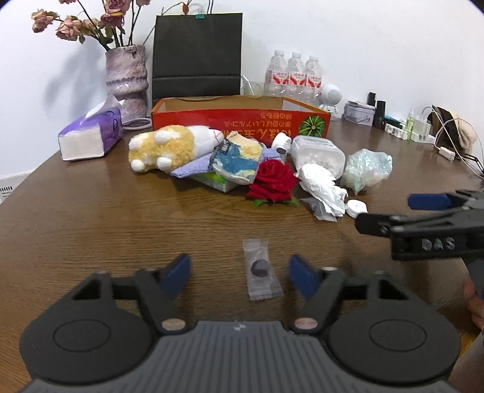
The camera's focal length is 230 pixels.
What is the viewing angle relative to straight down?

around 59 deg

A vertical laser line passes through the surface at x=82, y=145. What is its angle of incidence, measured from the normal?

around 89 deg

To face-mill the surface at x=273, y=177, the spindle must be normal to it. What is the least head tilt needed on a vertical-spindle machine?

around 31 deg

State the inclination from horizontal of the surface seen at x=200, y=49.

around 84 deg

